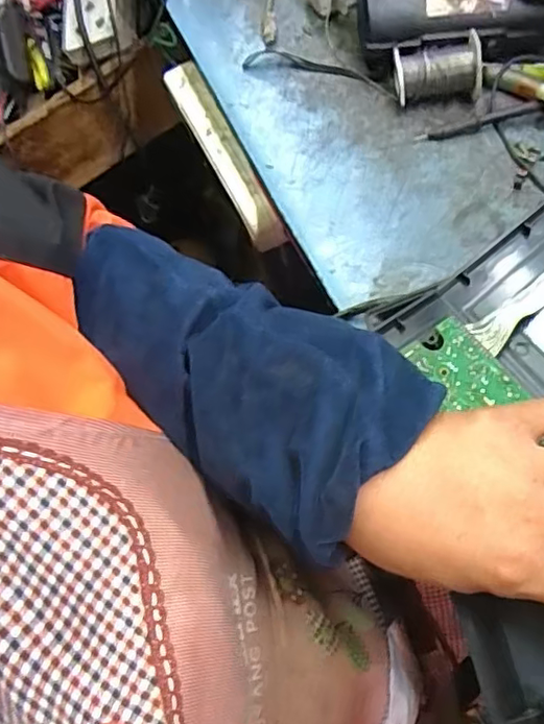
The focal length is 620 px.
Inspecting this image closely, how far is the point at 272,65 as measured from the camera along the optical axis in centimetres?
55.3

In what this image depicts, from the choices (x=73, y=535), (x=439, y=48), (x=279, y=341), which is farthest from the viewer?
(x=439, y=48)

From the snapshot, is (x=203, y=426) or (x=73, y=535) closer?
(x=73, y=535)

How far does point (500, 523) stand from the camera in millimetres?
257

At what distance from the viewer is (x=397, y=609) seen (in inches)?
20.52

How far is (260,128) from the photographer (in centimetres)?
52.6

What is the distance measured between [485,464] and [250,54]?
429 millimetres

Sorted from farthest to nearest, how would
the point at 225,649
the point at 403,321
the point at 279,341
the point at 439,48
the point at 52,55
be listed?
the point at 52,55
the point at 439,48
the point at 403,321
the point at 279,341
the point at 225,649

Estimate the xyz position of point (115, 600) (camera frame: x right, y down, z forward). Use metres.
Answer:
(-0.061, 0.096, 0.246)

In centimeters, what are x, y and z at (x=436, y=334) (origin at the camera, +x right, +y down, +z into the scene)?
(9.8, -1.4, 35.7)

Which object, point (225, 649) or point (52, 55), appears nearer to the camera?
point (225, 649)

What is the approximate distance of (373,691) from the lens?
0.375 metres

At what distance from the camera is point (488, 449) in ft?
0.887

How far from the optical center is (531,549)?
25.2 centimetres

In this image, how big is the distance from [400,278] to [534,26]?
0.800 feet

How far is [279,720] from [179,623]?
0.124 meters

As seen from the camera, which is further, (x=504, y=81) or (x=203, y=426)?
(x=504, y=81)

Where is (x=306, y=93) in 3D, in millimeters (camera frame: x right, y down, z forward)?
(34, -210, 536)

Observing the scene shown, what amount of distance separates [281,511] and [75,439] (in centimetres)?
9.3

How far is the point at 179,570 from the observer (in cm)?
27.0

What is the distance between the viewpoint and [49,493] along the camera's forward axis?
0.803 feet

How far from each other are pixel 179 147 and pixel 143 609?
613 millimetres

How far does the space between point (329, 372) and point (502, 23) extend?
14.55 inches
